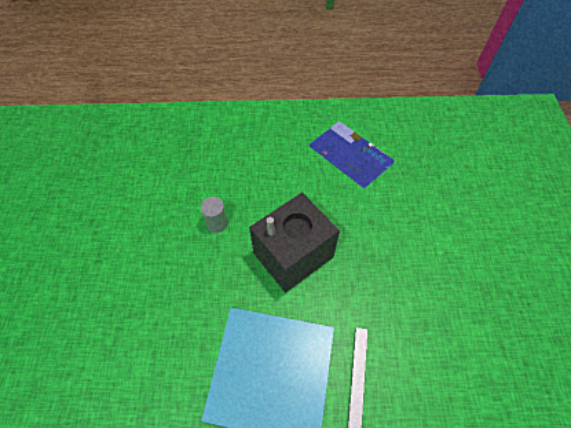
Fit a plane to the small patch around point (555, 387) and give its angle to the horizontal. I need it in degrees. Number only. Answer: 0
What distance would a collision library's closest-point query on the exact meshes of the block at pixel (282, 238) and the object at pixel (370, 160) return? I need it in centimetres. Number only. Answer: 8
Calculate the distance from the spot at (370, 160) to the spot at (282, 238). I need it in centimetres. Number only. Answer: 17
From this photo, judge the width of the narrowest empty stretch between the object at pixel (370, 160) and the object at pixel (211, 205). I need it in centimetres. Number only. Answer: 13
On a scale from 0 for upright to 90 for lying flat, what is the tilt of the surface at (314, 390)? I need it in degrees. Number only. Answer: 90
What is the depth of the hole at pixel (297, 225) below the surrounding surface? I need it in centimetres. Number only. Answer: 1
